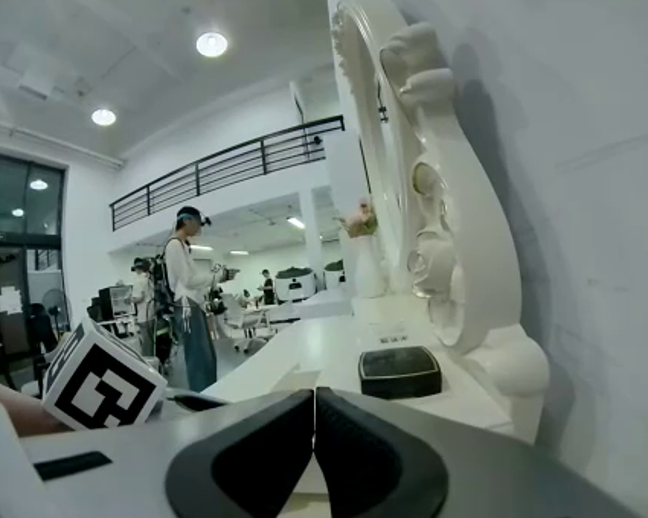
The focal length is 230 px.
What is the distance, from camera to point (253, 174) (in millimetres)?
4032

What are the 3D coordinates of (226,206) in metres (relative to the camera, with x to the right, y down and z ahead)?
(-1.822, -1.006, 4.087)

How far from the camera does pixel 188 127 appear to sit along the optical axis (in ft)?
14.353

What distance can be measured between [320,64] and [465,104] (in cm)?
501.2

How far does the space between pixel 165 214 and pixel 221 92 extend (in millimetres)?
2810

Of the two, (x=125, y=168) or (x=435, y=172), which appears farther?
(x=125, y=168)

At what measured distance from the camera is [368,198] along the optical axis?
2.537ft

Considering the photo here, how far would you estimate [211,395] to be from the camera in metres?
0.362

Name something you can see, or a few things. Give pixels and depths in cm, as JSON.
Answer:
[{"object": "case", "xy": [398, 370], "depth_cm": 16.7}]

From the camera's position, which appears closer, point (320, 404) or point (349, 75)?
point (320, 404)

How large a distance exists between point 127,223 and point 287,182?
167.02 inches

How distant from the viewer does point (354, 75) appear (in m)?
0.575

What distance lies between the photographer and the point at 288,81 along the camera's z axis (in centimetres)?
394.6

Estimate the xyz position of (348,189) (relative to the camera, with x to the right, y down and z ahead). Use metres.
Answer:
(0.164, -0.465, 1.514)

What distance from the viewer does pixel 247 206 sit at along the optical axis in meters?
4.023

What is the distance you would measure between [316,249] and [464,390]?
357.4 cm

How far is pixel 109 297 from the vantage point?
2.476 metres

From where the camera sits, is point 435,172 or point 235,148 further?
point 235,148
